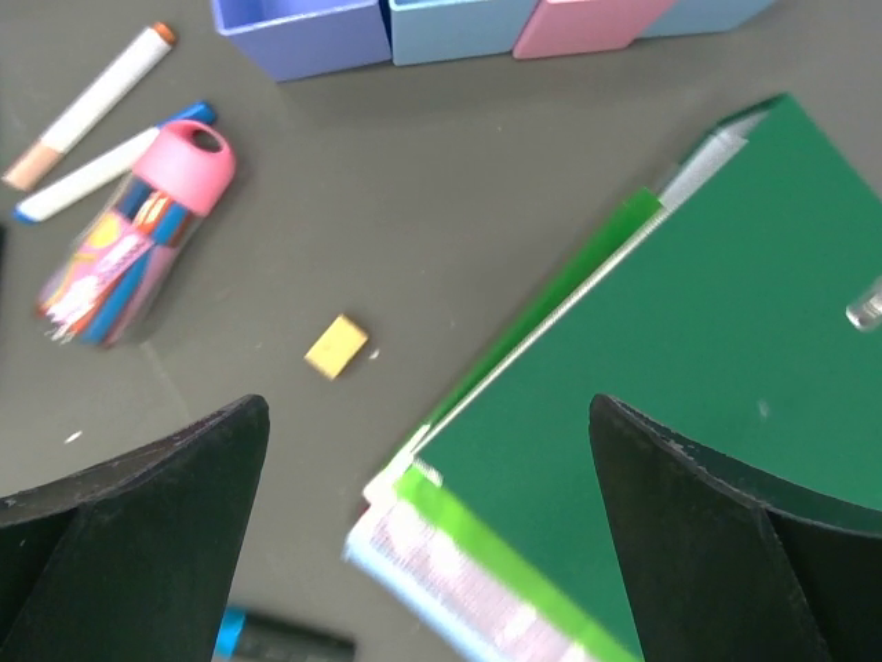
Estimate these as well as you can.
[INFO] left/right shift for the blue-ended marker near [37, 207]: 220mm to the left
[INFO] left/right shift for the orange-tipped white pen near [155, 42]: 154mm to the left
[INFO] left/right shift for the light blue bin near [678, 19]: 141mm to the right
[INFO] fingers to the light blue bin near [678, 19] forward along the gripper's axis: 253mm
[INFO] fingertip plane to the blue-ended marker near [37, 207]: 166mm
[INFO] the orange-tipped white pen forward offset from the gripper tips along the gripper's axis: 235mm
